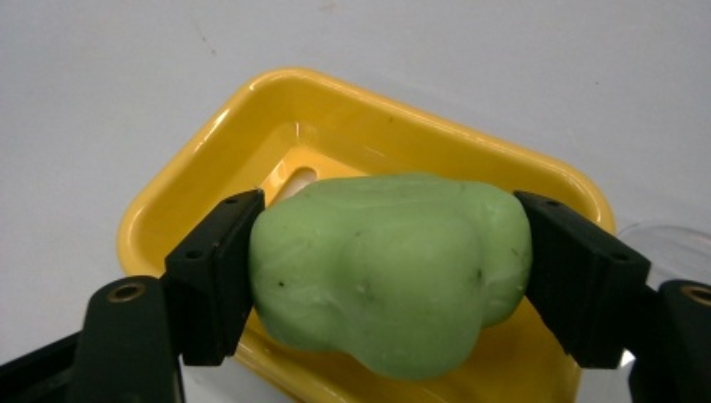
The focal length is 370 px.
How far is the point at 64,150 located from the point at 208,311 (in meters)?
0.156

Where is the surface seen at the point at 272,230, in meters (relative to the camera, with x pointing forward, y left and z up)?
(0.075, 0.017, -0.006)

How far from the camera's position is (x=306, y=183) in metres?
0.144

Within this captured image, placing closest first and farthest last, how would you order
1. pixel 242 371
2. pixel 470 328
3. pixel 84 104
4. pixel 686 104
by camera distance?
pixel 470 328
pixel 242 371
pixel 686 104
pixel 84 104

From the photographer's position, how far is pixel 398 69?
183 mm

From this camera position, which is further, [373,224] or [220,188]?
[220,188]

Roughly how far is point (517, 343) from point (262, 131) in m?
0.115

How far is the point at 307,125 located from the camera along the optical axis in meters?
0.146

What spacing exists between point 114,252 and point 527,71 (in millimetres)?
201

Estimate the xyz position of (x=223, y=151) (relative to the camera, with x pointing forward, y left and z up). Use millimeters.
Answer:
(129, 47, 17)

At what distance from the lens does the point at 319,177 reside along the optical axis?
144 mm

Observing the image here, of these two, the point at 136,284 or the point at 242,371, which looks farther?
the point at 242,371

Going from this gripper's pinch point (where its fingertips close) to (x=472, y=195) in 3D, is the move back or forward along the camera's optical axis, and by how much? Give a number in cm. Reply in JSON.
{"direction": "back", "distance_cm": 3.3}

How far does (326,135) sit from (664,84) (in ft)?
0.526

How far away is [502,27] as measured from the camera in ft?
0.638

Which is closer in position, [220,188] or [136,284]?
[136,284]

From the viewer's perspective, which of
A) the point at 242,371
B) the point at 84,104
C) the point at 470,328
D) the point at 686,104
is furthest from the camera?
the point at 84,104

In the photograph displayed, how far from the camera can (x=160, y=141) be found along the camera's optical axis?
0.553ft

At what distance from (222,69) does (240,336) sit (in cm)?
15.7

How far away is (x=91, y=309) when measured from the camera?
5.9 cm

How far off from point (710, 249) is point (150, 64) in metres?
0.262

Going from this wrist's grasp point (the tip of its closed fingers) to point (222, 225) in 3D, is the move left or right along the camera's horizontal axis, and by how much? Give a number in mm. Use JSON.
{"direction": "left", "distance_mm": 37}

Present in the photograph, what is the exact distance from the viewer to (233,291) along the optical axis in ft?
0.240

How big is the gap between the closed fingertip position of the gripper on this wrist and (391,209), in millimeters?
40

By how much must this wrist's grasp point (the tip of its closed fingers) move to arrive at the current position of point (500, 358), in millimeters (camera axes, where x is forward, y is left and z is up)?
(1, -37, -43)

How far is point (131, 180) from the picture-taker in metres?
0.159

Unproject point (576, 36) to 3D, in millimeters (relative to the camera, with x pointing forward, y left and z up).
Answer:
(188, -115, 86)
